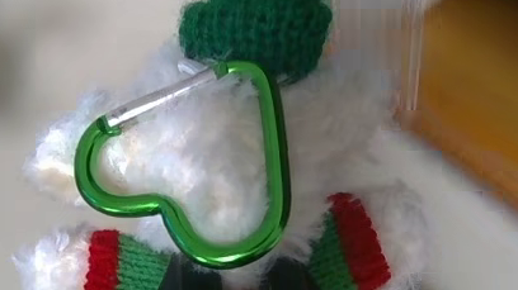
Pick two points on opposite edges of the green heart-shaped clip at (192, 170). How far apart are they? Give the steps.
Physical size ≈ 3.6 cm
Edge pixels: (157, 92), (235, 266)
Size in pixels = sqrt((235 - 157)^2 + (266 - 92)^2) = 191 px
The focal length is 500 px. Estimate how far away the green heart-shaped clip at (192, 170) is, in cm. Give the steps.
Depth = focal length * physical size / size in pixels = 500 * 3.6 / 191 = 9.4 cm
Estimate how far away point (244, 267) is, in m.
0.09
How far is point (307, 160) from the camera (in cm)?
9.9
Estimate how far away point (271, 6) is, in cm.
9.3
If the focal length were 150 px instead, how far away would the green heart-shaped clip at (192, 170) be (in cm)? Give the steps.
Depth = focal length * physical size / size in pixels = 150 * 3.6 / 191 = 2.8 cm
